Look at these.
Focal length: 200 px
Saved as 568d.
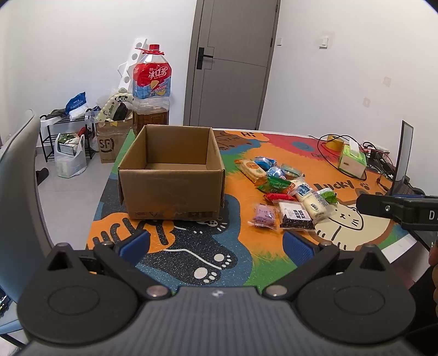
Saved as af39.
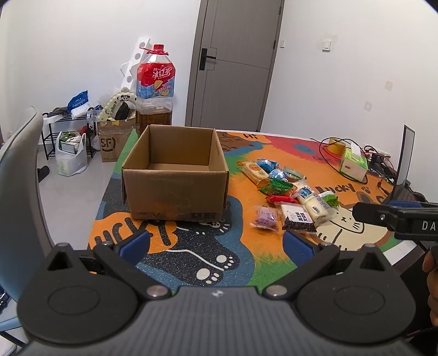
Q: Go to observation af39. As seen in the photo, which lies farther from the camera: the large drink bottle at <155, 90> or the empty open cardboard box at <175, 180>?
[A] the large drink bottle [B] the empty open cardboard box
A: [A] the large drink bottle
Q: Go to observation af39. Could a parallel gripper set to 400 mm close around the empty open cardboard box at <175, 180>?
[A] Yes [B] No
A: [A] Yes
